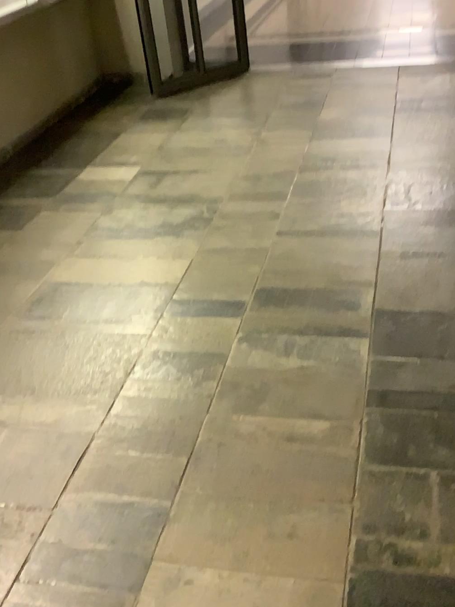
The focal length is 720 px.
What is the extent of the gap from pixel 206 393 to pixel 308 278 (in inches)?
28.8

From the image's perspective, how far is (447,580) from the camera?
160 centimetres

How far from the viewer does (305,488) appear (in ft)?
6.14

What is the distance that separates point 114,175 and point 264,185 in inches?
34.2

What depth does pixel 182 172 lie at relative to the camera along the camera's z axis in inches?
151

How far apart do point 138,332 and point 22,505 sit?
790 millimetres

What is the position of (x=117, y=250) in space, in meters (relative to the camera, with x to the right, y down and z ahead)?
(-0.47, -0.23, 3.14)

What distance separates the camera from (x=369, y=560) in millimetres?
1668

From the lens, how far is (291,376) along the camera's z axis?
226 centimetres

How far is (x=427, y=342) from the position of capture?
2.31 m

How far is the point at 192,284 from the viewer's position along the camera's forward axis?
111 inches

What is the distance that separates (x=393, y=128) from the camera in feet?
13.2

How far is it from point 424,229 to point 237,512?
1.61 m

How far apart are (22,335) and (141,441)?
31.1 inches

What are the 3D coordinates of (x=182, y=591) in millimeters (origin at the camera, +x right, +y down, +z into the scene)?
(-98, 636, 1662)

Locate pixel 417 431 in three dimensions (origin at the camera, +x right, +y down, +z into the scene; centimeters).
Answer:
(52, 35, 199)

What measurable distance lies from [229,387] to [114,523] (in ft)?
1.87

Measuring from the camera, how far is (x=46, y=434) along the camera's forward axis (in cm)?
217
